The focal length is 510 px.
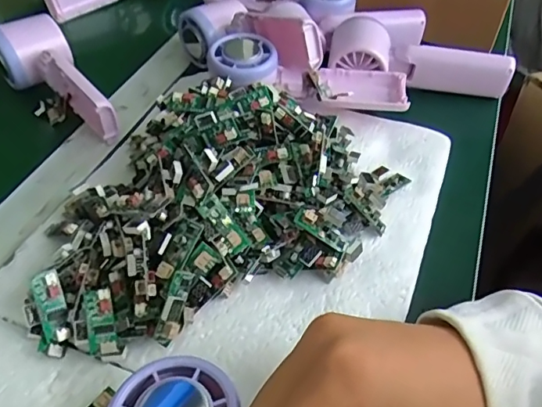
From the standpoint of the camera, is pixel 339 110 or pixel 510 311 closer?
pixel 510 311

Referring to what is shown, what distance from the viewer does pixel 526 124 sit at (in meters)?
0.508

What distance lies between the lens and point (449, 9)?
53.2 cm

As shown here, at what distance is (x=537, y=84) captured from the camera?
1.619 ft

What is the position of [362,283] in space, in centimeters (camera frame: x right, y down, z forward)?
(5.9, 5.2, 32.5)

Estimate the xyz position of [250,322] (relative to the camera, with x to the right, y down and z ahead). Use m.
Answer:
(-0.012, 0.071, 0.308)

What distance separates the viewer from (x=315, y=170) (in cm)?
34.4

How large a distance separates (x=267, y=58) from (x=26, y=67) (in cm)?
21.7

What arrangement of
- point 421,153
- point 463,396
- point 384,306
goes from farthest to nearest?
1. point 421,153
2. point 384,306
3. point 463,396

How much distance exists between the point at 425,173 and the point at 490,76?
136mm

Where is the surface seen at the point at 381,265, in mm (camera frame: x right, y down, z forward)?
(73, 41, 334)

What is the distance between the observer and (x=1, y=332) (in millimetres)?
305

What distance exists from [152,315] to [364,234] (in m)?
0.149

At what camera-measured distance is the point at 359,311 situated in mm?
313

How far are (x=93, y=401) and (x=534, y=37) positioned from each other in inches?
35.58

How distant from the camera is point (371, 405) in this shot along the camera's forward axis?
0.623 feet

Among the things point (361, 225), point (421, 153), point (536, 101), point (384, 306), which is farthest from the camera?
point (536, 101)

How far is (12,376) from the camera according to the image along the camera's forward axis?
0.945 ft

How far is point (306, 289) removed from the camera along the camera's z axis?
322mm

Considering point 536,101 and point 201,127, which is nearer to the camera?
point 201,127

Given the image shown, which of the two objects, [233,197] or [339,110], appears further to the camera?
[339,110]

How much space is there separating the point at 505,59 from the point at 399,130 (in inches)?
4.76

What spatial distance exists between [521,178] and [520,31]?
1.672 ft
